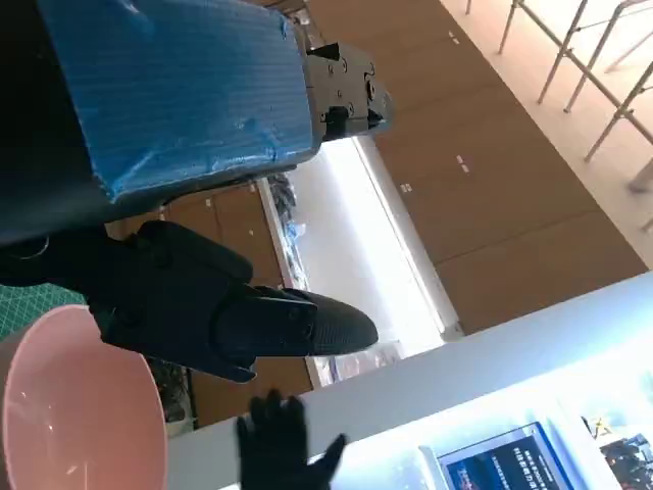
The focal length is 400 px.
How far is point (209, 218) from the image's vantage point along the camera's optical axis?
85.17 inches

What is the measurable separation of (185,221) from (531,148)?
190.2 centimetres

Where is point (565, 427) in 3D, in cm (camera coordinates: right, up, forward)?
(61.8, -46.1, 101.7)

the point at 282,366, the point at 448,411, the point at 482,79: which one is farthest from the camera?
the point at 482,79

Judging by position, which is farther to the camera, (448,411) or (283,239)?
(283,239)

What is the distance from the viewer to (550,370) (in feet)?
3.16

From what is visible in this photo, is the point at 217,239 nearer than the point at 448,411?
No

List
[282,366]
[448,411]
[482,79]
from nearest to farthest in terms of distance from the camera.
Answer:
[448,411]
[282,366]
[482,79]

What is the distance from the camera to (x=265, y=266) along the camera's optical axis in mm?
2000

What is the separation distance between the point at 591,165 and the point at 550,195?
0.62 m

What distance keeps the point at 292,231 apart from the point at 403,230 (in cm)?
63.9

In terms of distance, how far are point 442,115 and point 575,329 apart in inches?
65.01

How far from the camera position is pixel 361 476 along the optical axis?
106.4 centimetres

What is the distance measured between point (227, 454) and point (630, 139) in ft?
9.03

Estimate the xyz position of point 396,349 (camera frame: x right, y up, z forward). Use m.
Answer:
(0.345, -0.494, 1.936)

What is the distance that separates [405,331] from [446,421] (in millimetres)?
969

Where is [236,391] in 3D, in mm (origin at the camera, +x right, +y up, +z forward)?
(-380, -616, 1708)

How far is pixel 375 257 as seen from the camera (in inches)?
85.41

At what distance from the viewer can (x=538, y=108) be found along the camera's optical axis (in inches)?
100.67

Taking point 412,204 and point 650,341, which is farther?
point 412,204

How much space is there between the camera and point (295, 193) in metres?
2.43

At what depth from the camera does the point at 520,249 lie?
6.203 ft

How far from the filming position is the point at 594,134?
7.917ft
